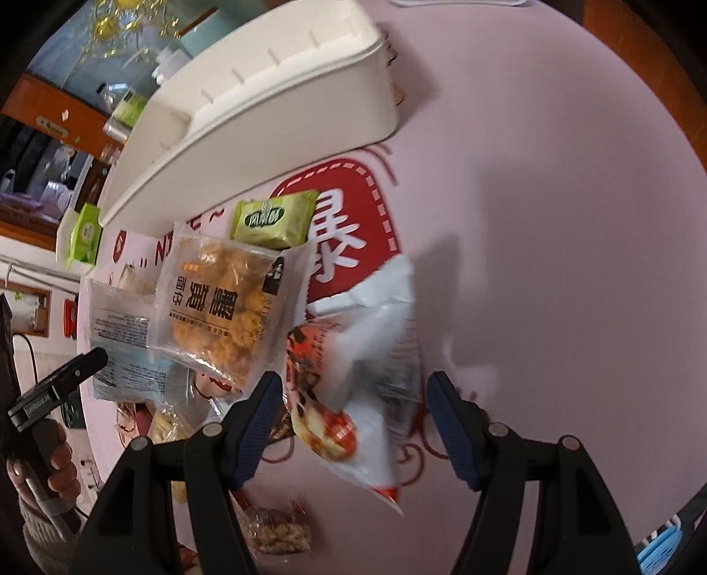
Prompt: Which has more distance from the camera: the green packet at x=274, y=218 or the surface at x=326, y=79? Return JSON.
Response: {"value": "green packet at x=274, y=218"}

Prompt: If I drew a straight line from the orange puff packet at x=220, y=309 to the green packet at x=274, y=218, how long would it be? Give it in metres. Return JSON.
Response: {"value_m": 0.078}

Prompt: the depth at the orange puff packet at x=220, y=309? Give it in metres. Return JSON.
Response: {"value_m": 0.142}

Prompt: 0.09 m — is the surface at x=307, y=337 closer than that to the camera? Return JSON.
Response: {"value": false}

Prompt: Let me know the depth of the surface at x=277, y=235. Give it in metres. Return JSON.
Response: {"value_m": 0.176}

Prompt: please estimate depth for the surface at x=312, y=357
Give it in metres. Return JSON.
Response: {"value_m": 0.116}

